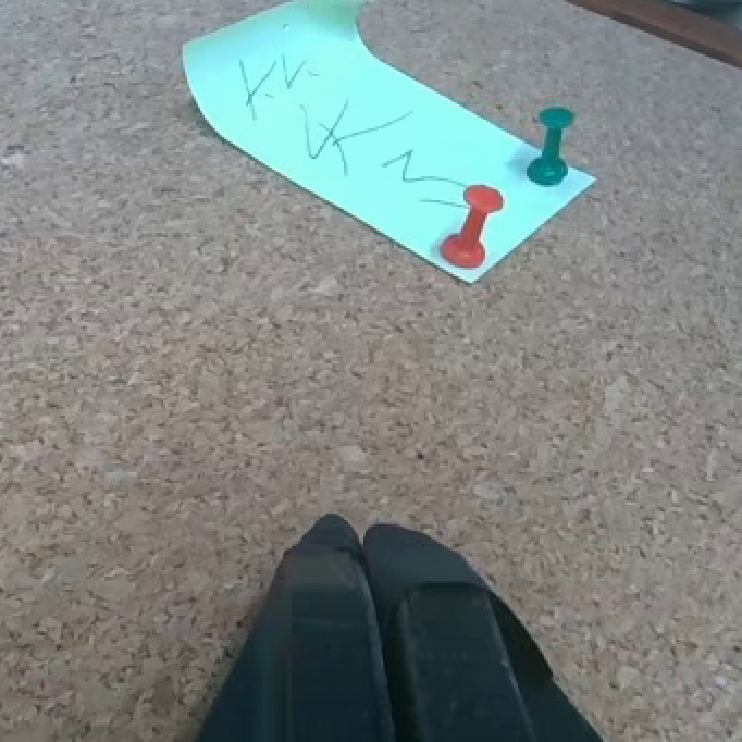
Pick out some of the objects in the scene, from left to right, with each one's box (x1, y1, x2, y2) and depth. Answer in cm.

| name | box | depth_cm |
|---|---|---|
| red push pin | [440, 185, 503, 268] | 15.0 |
| green push pin | [527, 107, 574, 187] | 16.9 |

